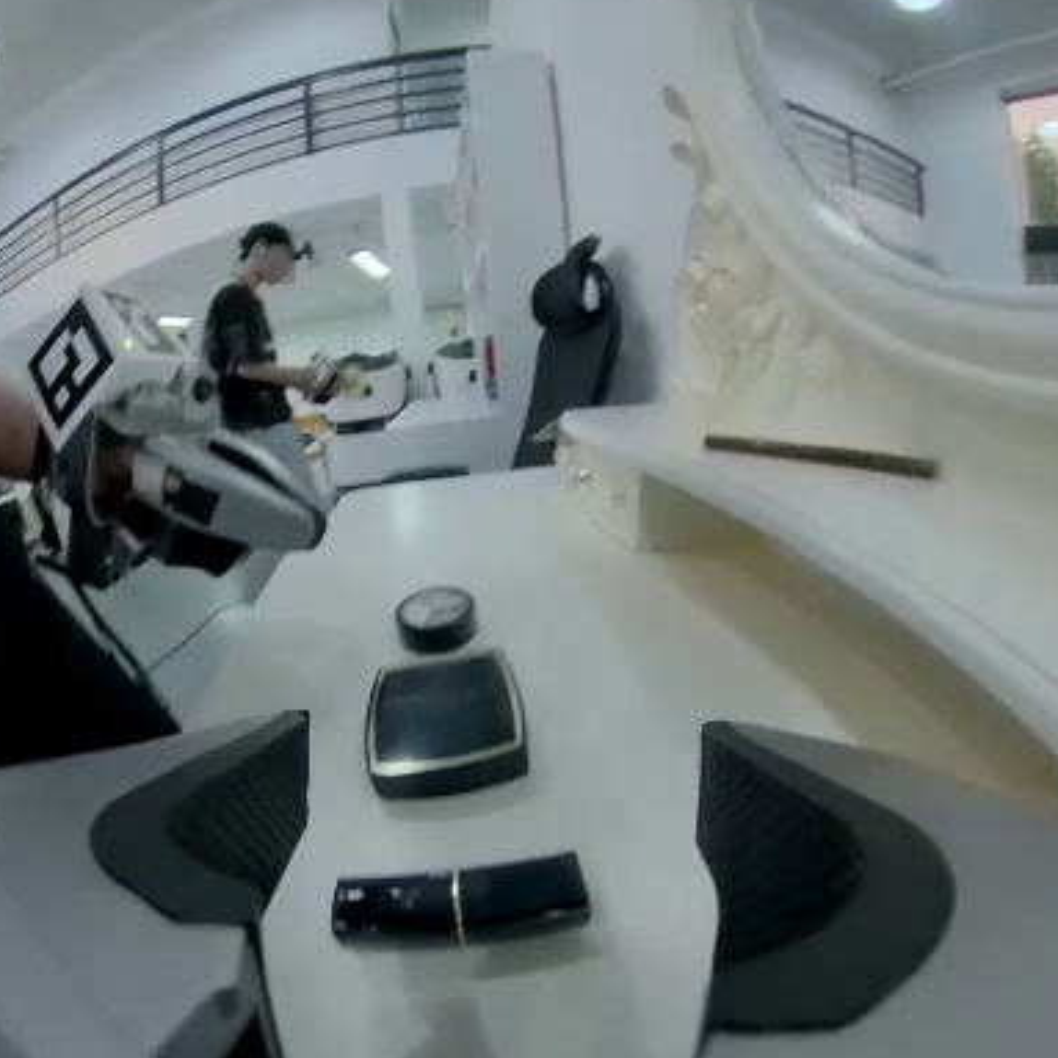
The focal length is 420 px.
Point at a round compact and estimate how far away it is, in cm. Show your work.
Position in the image: (435, 617)
Opposite edges: (396, 620), (476, 620)
Apparent size = 476 - 396 = 80 px
Actual size ≈ 4.7 cm
Distance = focal length · actual size / apparent size = 420 · 4.7 / 80 = 24.7 cm
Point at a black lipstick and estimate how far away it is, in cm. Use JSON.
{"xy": [457, 901], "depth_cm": 9.2}
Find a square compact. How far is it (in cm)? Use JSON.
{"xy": [446, 725], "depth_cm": 15.8}
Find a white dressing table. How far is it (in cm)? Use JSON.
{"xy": [794, 611], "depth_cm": 22.5}
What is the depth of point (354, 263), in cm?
261.2
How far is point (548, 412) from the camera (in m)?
0.912
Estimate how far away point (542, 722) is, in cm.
17.9
